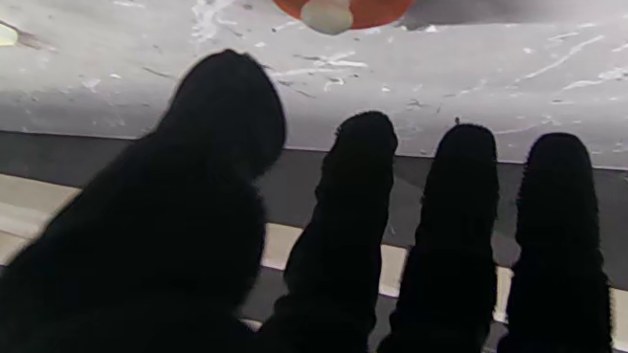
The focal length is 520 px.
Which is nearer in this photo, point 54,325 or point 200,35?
point 54,325

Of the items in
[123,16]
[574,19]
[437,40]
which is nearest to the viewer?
[574,19]

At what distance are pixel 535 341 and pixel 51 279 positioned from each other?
3.56 inches

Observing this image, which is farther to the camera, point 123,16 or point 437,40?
point 123,16

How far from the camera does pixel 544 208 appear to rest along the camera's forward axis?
12.1 cm

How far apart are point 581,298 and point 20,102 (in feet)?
1.58

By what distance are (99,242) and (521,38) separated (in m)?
0.14

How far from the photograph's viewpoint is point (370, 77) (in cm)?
23.2

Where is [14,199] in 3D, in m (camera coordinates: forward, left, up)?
(0.683, 0.359, -0.024)

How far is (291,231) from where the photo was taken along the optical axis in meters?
0.48

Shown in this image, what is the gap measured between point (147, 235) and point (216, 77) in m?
0.03

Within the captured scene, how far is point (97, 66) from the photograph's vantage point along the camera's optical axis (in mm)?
299

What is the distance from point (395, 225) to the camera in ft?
1.41

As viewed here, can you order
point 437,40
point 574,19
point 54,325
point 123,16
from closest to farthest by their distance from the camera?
1. point 54,325
2. point 574,19
3. point 437,40
4. point 123,16

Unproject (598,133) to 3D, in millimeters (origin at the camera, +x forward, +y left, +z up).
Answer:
(262, -151, 23)

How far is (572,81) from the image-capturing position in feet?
0.63

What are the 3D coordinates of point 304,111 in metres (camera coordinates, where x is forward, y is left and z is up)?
(0.328, 0.005, 0.042)

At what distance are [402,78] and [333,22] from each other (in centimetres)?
9.2

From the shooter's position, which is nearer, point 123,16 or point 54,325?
point 54,325

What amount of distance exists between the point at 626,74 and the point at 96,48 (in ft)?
0.76

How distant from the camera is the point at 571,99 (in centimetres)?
21.1

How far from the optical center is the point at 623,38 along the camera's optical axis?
0.473 ft

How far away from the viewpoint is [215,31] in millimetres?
203
